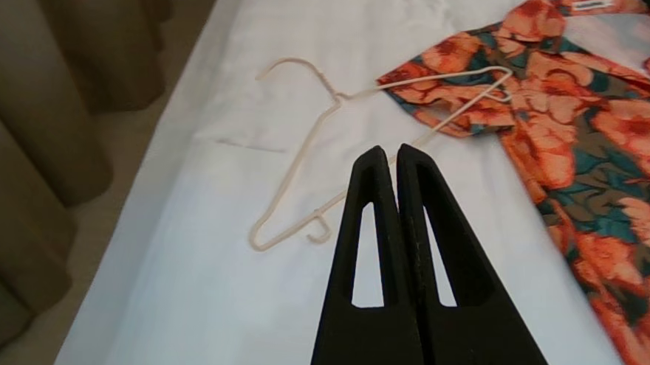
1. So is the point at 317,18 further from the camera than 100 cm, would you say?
nope
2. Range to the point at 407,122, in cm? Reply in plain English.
The camera is separated from the point at 407,122 by 53.7 cm.
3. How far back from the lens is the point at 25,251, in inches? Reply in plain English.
Measured from the camera, the point at 25,251 is 31.2 in away.
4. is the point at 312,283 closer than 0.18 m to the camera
nope
